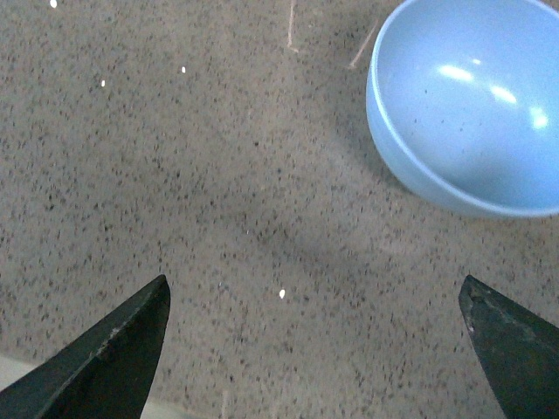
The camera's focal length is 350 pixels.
the camera and the spot at pixel (305, 130) more than 55cm apart? -> no
the camera and the spot at pixel (290, 292) more than 25cm apart? -> no
the camera and the spot at pixel (129, 101) more than 10cm apart? -> yes
the camera and the spot at pixel (47, 133) more than 34cm apart? -> no
the camera and the spot at pixel (256, 231) more than 8cm apart? -> yes
the camera and the spot at pixel (174, 216) more than 40cm apart? -> no
What's the distance to the spot at pixel (139, 78) from the camera position? (Unit: cm) -> approximately 21.9cm
Distance from the spot at pixel (47, 133) to the spot at pixel (174, 216)? (Unit: cm) -> approximately 9.2cm
